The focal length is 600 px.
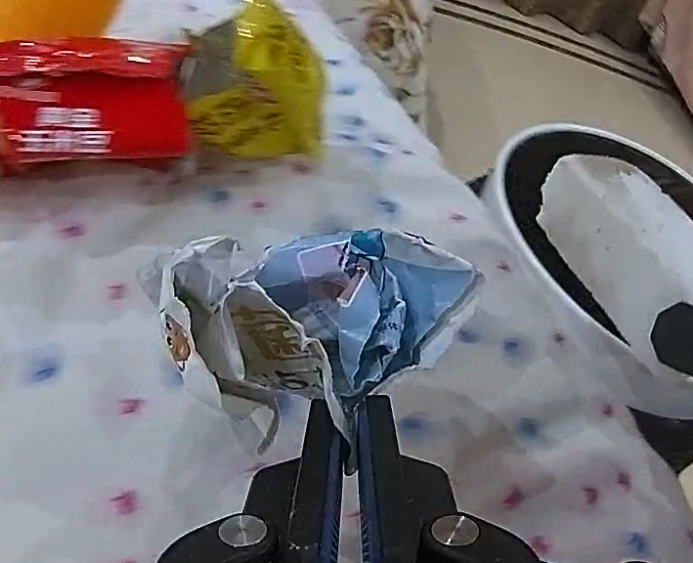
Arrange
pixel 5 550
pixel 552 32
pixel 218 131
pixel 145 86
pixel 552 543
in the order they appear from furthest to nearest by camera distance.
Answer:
1. pixel 552 32
2. pixel 218 131
3. pixel 145 86
4. pixel 552 543
5. pixel 5 550

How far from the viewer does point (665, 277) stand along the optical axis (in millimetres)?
160

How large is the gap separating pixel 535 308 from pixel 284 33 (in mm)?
131

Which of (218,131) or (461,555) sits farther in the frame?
(218,131)

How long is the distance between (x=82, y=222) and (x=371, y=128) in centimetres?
13.6

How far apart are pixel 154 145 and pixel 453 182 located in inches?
5.08

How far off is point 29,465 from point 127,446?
27mm

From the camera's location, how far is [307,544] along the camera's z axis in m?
0.077

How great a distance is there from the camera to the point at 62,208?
0.624 ft

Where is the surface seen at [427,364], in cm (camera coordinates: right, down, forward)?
(1.6, 1.7, 12.2)

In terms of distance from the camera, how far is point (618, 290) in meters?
0.172

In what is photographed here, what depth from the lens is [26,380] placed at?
14.8 centimetres

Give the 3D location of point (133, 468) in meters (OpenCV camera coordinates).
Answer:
(-0.054, 0.048, 0.141)

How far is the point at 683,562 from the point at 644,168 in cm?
28.9

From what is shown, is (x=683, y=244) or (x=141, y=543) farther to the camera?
(x=683, y=244)

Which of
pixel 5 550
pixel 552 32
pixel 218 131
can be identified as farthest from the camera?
pixel 552 32

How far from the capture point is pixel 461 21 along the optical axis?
167.9cm

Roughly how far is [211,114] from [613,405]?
17.0 cm

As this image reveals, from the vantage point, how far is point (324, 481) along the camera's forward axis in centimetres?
9.1

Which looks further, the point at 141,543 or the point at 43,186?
the point at 43,186

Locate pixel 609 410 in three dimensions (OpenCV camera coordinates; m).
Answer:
(0.091, 0.045, 0.193)

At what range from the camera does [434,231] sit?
22.9 cm

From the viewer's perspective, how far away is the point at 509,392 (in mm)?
186
